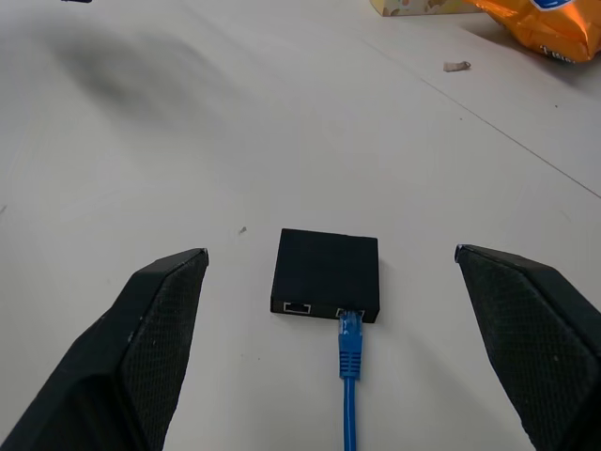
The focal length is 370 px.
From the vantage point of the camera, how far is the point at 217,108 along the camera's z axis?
0.305 metres

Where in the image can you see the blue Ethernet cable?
(350, 351)

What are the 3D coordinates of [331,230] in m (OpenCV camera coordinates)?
(0.022, 0.003, 0.230)

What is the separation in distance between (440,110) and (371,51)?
0.112m

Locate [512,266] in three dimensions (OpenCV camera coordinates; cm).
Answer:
(4.6, 0.9, 7.8)

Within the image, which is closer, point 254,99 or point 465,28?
point 254,99

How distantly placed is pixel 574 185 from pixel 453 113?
110mm

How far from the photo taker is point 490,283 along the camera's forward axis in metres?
0.086

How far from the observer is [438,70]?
371 mm

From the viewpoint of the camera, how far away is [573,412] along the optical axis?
60mm

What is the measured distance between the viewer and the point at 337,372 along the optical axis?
0.573 feet

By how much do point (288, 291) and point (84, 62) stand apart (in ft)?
1.008

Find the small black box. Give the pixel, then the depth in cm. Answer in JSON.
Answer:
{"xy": [326, 274], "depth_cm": 19.1}

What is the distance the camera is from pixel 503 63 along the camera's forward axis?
389 mm

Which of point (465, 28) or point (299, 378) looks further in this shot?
point (465, 28)

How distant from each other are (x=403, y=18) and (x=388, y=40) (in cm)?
6.8

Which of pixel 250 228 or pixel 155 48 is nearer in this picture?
pixel 250 228

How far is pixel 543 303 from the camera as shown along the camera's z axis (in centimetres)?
6.8

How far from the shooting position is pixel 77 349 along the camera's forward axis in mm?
60
